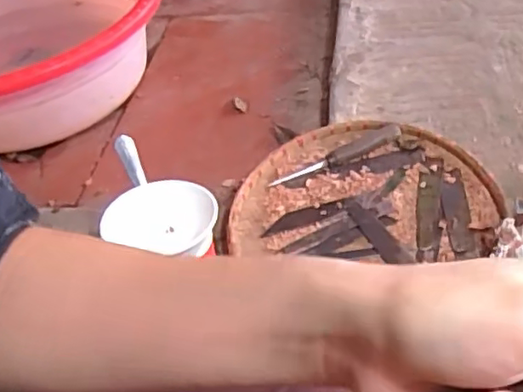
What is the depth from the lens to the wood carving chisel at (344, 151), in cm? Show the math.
Edge pixels: (272, 186), (394, 124)
Physical span across the line of sight ≈ 16.5 cm
Apparent span = √((394 - 272)² + (186 - 124)²) = 137 px
Focal length ≈ 590 px
Depth = focal length × physical span / apparent span = 590 × 16.5 / 137 = 71.1 cm
